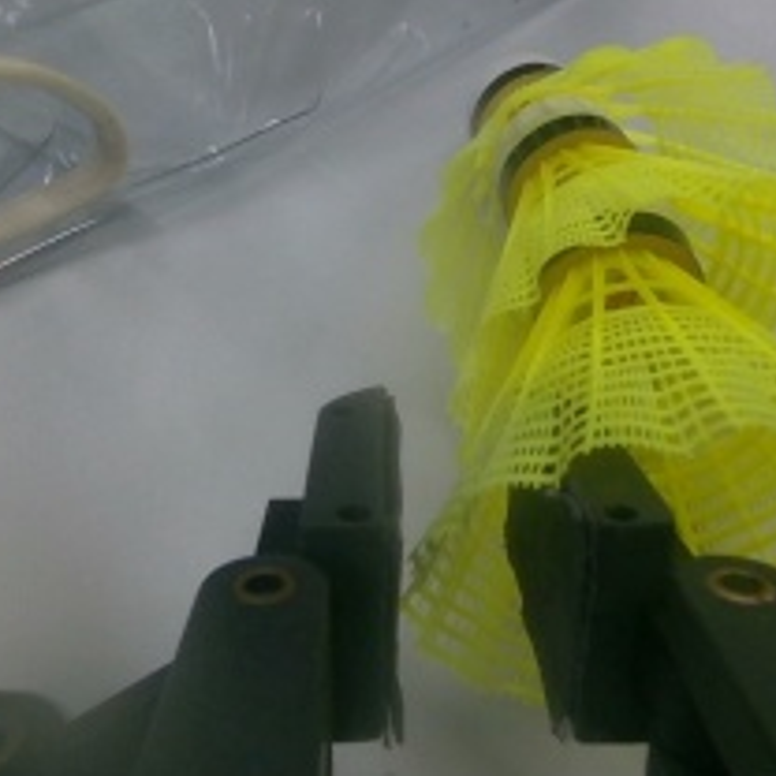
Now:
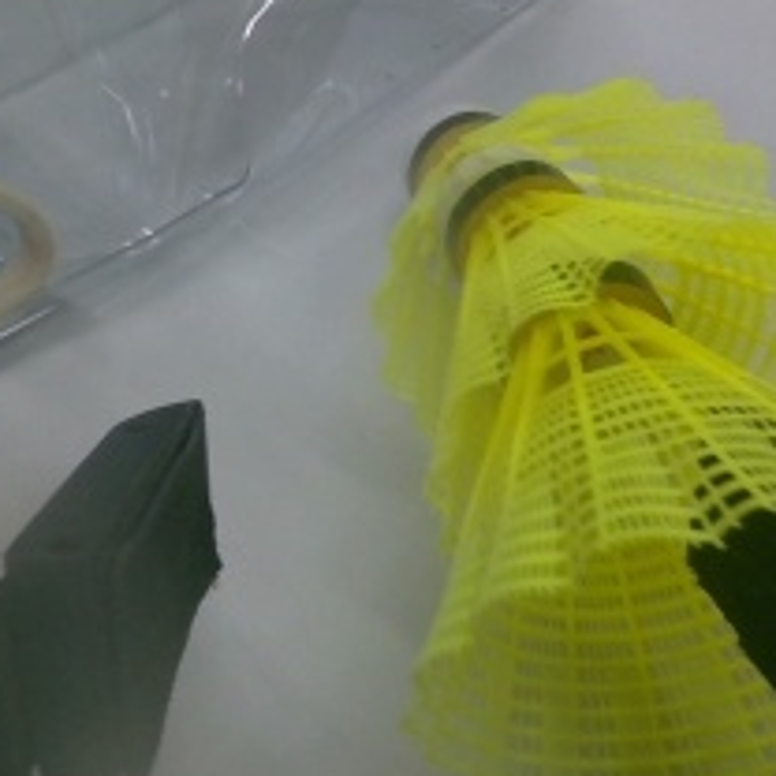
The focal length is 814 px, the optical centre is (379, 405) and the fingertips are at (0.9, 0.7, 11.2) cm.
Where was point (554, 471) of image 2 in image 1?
[559, 391]
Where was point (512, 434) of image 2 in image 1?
[531, 361]
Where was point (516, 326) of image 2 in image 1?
[547, 260]
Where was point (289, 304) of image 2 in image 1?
[342, 231]
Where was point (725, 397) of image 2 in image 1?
[728, 340]
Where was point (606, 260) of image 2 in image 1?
[640, 205]
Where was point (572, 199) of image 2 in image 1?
[625, 154]
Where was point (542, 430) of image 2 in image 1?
[557, 357]
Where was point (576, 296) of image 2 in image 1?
[607, 236]
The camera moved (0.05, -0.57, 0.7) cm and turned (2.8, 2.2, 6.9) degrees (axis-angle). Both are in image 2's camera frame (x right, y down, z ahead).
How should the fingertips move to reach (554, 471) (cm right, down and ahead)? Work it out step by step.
Match in image 1: (559, 391)
Lens distortion: small
Corrected for the turn = (559, 391) rotated by (-2.8, -2.2, -6.9) degrees = (526, 411)
Parallax in y = 411 - 471 = -60 px
Pixels from centre = 411 - 405 = 6 px
Depth = (focal length · move down - pixels from centre · move ahead) / parallax = (814 · (-0.57) - 6 · 0.7) / (-60) = (-463.98 - 4.2) / (-60) = -468.18 / (-60) = 7.8 cm
Right of the camera = (x - centre x) · depth / focal length = (554 - 379) · 7.8 / 814 = 1.7 cm
Down from the camera = (y - centre y) · depth / focal length = (471 - 405) · 7.8 / 814 = 0.6 cm
Offset = (right, down, depth) - fingertips = (1.7, 0.6, 7.8) - (0.9, 0.7, 11.2) = (0.8, -0.1, -3.4) cm
Between the fingers? maybe
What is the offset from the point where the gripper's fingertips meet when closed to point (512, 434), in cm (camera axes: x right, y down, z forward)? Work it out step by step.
Match in image 1: (531, 361)
Lens distortion: small
Corrected for the turn = (531, 361) rotated by (-2.8, -2.2, -6.9) degrees = (495, 385)
Parallax in y = 385 - 434 = -49 px
Pixels from centre = 385 - 405 = -20 px
Depth = (focal length · move down - pixels from centre · move ahead) / parallax = (814 · (-0.57) - (-20) · 0.7) / (-49) = (-463.98 - (-14)) / (-49) = -449.98 / (-49) = 9.2 cm
Right of the camera = (x - centre x) · depth / focal length = (512 - 379) · 9.2 / 814 = 1.5 cm
Down from the camera = (y - centre y) · depth / focal length = (434 - 405) · 9.2 / 814 = 0.3 cm
Offset = (right, down, depth) - fingertips = (1.5, 0.3, 9.2) - (0.9, 0.7, 11.2) = (0.6, -0.4, -2.0) cm
Between the fingers? yes
